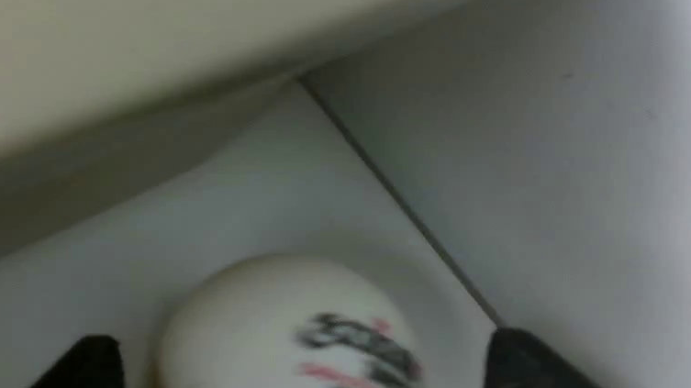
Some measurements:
Query: Give me the range from the camera to the logo-printed ball at pixel (288,375).
Result: 10.6 centimetres
Query: Looking at this photo, what's the depth of the surface at (646,295)?
Result: 14.7 centimetres
Query: checking depth order, the surface at (427,281) or the surface at (103,292) nearer the camera?
Result: the surface at (103,292)
Query: Need to know the nearer one: the surface at (375,159) or the surface at (443,27).
Result: the surface at (443,27)
Query: need distance the surface at (199,208) to the logo-printed ball at pixel (288,375)
Result: 6.1 centimetres
Query: What's the distance from my viewpoint to the surface at (199,208)?
Result: 16.0 centimetres
Query: The surface at (177,193): more than 30 centimetres from the lens or not?
Result: no
